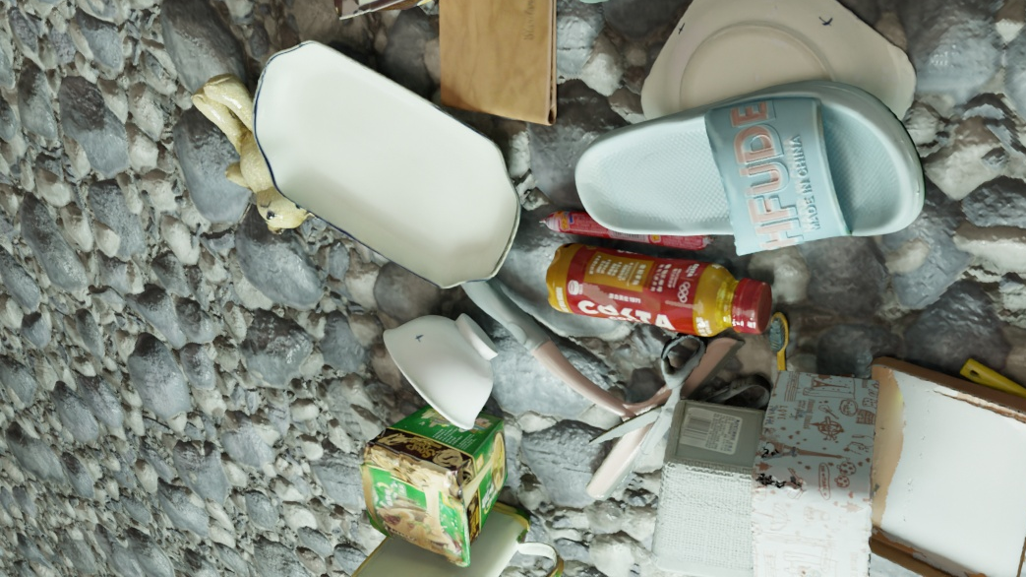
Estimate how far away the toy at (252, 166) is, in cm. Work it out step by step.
Edge pixels: (212, 77), (288, 229)
True span: about 15.7 cm
Span in pixels = sqrt((288 - 212)^2 + (229 - 77)^2) = 170 px
Focal length: about 900 px
Depth = focal length * true span / span in pixels = 900 * 15.7 / 170 = 83.1 cm
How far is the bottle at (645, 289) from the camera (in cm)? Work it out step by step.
Edge pixels: (546, 276), (772, 309)
True span: about 17.9 cm
Span in pixels = sqrt((772 - 546)^2 + (309 - 276)^2) = 228 px
Depth = focal length * true span / span in pixels = 900 * 17.9 / 228 = 70.7 cm
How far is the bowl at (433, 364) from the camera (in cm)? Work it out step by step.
Edge pixels: (385, 330), (471, 429)
True span: about 11.9 cm
Span in pixels = sqrt((471 - 385)^2 + (429 - 330)^2) = 131 px
Depth = focal length * true span / span in pixels = 900 * 11.9 / 131 = 81.8 cm
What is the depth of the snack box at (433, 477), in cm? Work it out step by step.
Edge pixels: (432, 408), (432, 552)
True span: about 13.9 cm
Span in pixels = 552 - 408 = 144 px
Depth = focal length * true span / span in pixels = 900 * 13.9 / 144 = 86.9 cm
